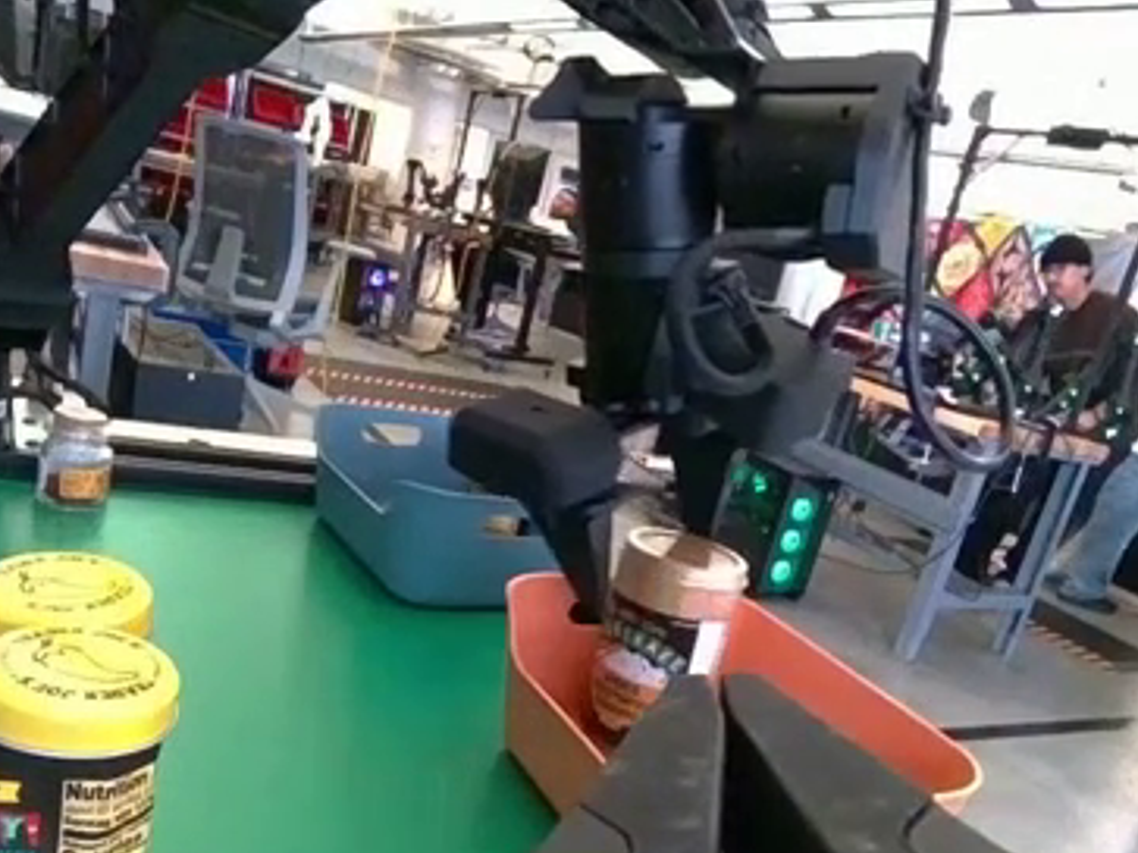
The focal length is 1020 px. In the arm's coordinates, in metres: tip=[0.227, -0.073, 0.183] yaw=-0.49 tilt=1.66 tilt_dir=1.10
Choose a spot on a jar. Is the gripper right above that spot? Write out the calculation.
Jar: pixel (675, 625)
Going straight down, the gripper lands: below the picture
Error right in the picture ≈ 0.049 m
Error up in the picture ≈ 0.337 m
Picture right, in the arm's axes = (cos(yaw), sin(yaw)) = (cos(-0.49), sin(-0.49)) = (0.882, -0.471)
Picture up, in the arm's axes = (-sin(yaw), cos(yaw)) = (0.471, 0.882)
Move = error right · picture right + error up · picture up = 0.049 · (0.882, -0.471) + 0.337 · (0.471, 0.882) = (0.202, 0.274) m
Goal = tip + move = (0.227, -0.073) + (0.202, 0.274) = (0.429, 0.201) m
Length of the move = √(0.202² + 0.274²) = 0.340 m
Lined up (within 0.02 m)? 0.340 ≥ 0.02, so no
